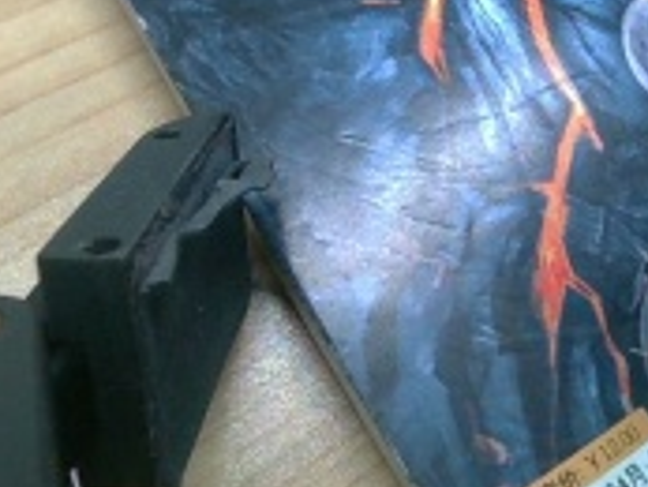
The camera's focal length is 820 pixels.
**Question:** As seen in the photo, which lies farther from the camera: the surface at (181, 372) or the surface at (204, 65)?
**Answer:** The surface at (204, 65)

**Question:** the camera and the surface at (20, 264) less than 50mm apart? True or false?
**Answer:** False

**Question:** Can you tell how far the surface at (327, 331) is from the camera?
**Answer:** 100mm

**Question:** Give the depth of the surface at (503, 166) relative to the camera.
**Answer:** 107mm

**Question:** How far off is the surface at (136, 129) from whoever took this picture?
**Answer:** 116mm

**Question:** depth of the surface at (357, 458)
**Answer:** 100mm

